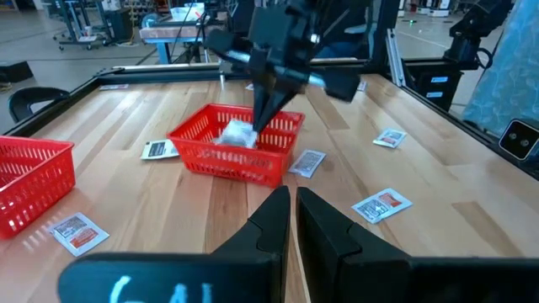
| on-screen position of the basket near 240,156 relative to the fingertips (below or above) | above |
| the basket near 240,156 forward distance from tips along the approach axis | 20.3 centimeters |
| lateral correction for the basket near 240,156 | left |
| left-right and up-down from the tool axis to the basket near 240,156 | 4.8 centimeters to the left, 5.6 centimeters down |
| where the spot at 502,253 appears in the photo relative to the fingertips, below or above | below |
